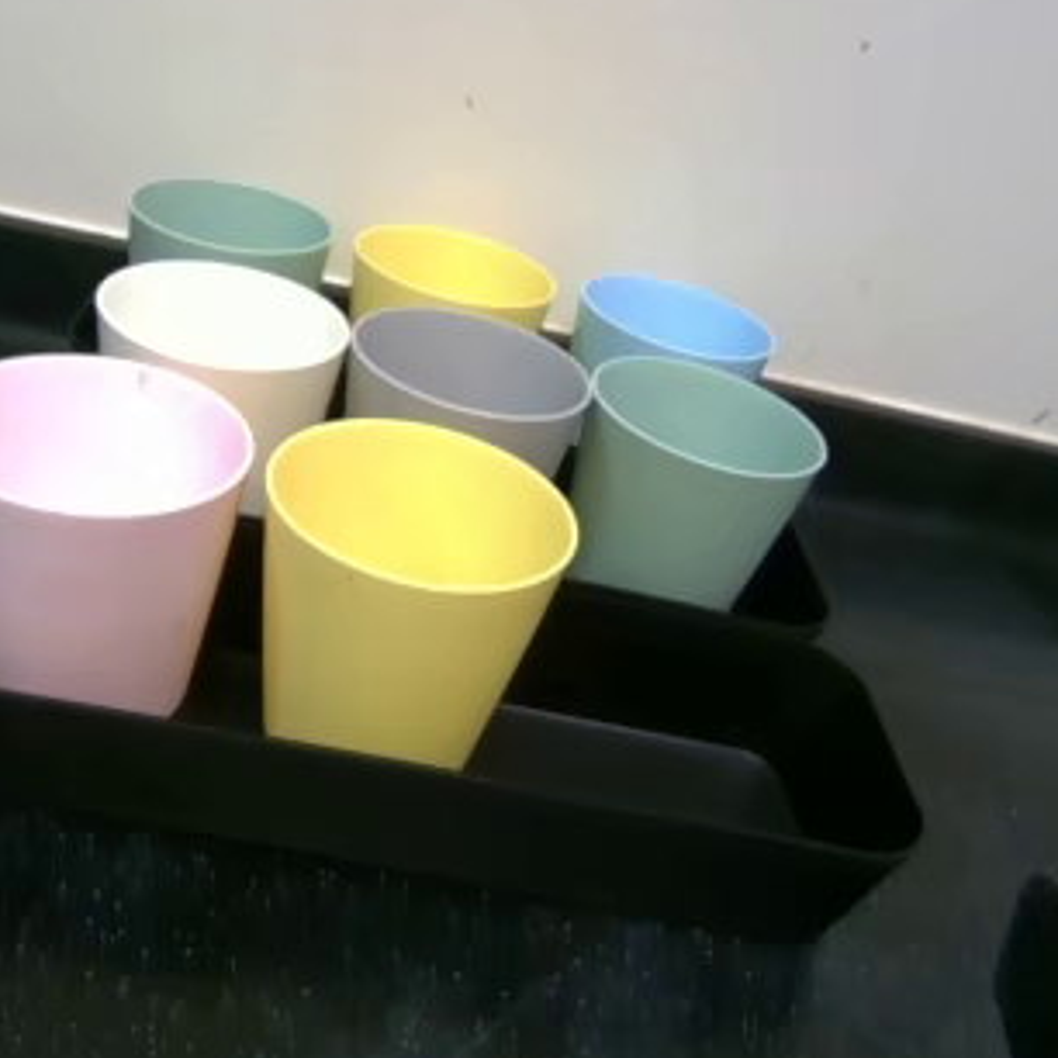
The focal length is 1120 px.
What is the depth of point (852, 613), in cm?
45.1
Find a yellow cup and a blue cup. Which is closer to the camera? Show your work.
Yellow cup: at (423, 534), depth ~ 30.2 cm
Blue cup: at (655, 316), depth ~ 44.2 cm
Comparison: 30.2 < 44.2
Closer: yellow cup
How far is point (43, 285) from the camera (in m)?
0.47
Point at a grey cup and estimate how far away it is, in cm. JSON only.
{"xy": [454, 368], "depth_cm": 37.6}
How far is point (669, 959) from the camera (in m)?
0.28
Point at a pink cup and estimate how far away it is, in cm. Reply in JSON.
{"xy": [84, 447], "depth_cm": 29.2}
